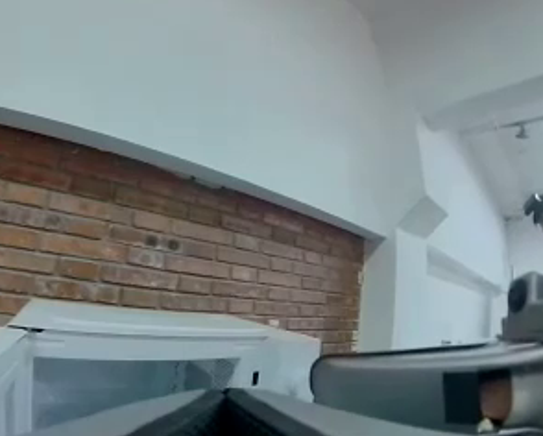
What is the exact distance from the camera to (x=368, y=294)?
4.691 ft

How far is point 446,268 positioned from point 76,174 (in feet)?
8.656

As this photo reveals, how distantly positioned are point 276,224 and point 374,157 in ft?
2.372

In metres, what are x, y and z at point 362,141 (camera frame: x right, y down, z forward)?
(0.472, -0.398, 1.435)

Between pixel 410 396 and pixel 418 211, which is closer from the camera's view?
pixel 410 396

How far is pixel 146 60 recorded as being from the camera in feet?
2.456

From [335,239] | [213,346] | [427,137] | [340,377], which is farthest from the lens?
[427,137]

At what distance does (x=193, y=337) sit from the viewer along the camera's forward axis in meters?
0.337

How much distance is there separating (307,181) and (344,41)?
42.87 inches

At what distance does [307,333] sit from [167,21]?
1322 millimetres

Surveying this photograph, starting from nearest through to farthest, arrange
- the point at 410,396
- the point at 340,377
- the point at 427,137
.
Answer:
the point at 410,396 < the point at 340,377 < the point at 427,137

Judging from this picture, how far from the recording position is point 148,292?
2.481 feet

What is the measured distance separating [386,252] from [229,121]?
3.378 feet

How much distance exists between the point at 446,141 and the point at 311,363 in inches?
113.68

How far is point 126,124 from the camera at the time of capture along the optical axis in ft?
2.224

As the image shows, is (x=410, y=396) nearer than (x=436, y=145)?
Yes

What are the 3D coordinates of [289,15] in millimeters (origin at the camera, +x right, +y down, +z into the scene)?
(112, -1002, 1269)

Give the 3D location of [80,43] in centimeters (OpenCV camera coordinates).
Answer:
(-50.9, -51.6, 62.2)

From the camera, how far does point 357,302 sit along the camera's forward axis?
142.9cm

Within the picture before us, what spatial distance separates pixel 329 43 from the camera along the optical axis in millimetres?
1455

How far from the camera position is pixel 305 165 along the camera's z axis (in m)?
1.106

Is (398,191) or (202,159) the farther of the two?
(398,191)

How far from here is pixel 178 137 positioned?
0.771 meters
